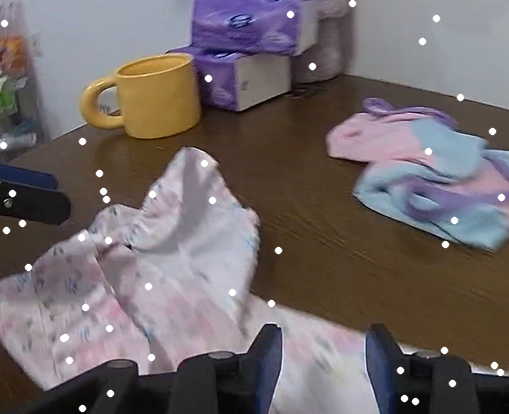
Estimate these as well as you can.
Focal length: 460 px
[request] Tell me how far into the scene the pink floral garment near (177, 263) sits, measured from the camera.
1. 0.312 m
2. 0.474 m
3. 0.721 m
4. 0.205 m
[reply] 1. 0.312 m
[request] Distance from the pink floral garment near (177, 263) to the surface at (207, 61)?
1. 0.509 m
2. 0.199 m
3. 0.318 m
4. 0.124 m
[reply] 3. 0.318 m
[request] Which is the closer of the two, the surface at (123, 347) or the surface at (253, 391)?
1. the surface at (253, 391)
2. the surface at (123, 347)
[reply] 1. the surface at (253, 391)
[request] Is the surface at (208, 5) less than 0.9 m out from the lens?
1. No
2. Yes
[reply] 2. Yes
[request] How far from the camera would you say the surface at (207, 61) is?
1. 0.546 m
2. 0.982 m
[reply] 1. 0.546 m
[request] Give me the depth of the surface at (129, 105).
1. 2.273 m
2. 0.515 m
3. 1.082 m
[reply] 2. 0.515 m
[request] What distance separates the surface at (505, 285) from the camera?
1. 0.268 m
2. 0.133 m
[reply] 1. 0.268 m
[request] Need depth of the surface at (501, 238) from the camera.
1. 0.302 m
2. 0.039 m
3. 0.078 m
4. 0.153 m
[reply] 1. 0.302 m
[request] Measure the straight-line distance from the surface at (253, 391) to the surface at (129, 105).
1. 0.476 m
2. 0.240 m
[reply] 1. 0.476 m
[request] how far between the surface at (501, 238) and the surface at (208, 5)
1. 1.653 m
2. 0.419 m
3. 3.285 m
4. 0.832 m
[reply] 2. 0.419 m
